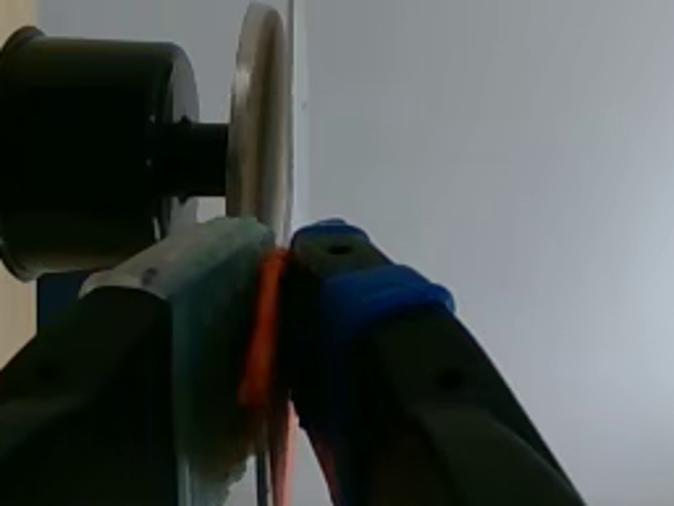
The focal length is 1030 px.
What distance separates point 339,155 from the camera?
5.124ft

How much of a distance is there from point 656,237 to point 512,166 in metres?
0.314

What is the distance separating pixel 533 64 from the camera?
137.0 centimetres

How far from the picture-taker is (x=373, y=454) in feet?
0.332

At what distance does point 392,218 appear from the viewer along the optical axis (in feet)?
5.555

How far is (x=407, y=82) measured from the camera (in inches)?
55.68

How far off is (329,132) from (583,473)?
1412 millimetres

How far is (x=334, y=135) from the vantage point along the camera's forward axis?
4.979 feet

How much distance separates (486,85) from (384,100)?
146 mm

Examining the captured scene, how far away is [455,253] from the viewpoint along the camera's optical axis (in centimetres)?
176.5

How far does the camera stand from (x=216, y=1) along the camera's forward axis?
130.5cm

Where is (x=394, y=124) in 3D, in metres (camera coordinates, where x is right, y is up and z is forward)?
(0.085, 0.188, 1.494)

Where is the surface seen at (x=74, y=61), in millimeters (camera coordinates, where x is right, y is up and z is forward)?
(-37, 27, 148)

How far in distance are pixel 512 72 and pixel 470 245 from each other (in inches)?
16.80

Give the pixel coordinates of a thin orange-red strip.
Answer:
(276, 402)
